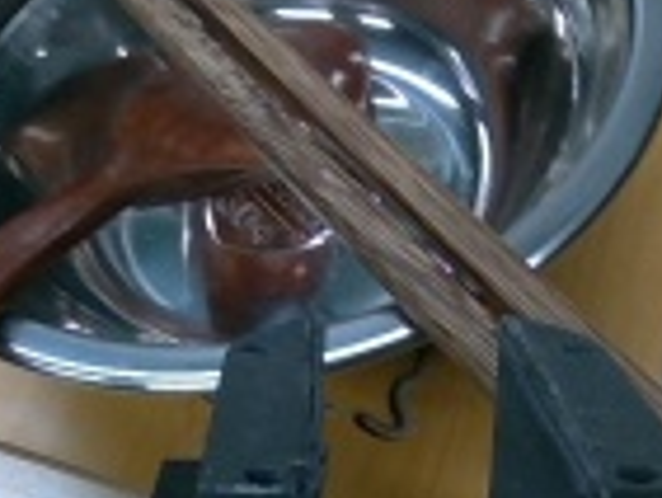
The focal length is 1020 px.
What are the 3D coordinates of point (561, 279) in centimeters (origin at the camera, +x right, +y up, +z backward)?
(4.2, -0.6, -18.6)

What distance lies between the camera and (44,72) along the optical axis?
20.4 cm

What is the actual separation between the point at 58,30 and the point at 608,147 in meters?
0.12

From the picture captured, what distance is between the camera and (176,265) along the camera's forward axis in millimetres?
196

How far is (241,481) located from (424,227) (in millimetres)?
56

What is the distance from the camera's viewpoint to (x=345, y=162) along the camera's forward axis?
5.35 inches

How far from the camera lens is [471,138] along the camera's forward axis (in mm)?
196

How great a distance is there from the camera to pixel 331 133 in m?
0.14

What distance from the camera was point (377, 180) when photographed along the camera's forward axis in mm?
129

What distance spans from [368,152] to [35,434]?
0.09 metres

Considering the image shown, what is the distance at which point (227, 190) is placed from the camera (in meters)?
0.19

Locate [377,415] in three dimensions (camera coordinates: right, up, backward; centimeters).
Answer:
(0.8, -2.9, -17.4)

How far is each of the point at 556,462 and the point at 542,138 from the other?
0.10 meters

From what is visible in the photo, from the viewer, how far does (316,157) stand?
0.14 meters

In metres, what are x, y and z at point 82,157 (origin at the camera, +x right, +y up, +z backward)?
(-0.047, 0.017, -0.196)

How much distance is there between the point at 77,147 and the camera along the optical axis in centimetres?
19.8
